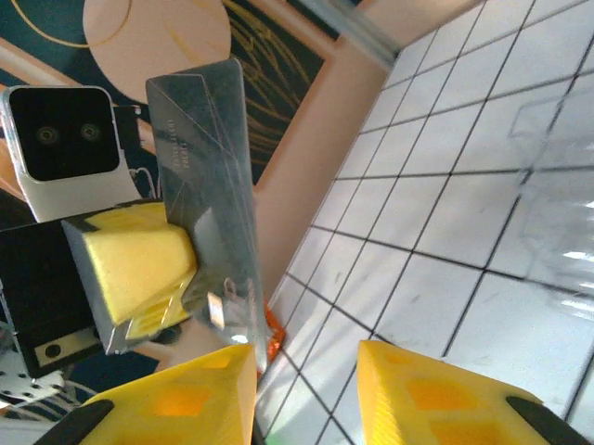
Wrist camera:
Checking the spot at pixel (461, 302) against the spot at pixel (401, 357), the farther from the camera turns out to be the spot at pixel (461, 302).
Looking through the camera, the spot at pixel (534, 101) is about 0.362 meters away.
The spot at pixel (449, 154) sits 0.436 meters from the camera.
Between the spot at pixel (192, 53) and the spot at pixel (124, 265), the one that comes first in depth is the spot at pixel (124, 265).
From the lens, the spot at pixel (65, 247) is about 0.165 meters away.
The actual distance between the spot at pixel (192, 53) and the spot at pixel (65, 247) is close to 0.619 meters.
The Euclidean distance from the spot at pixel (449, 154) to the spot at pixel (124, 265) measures 0.407 meters.
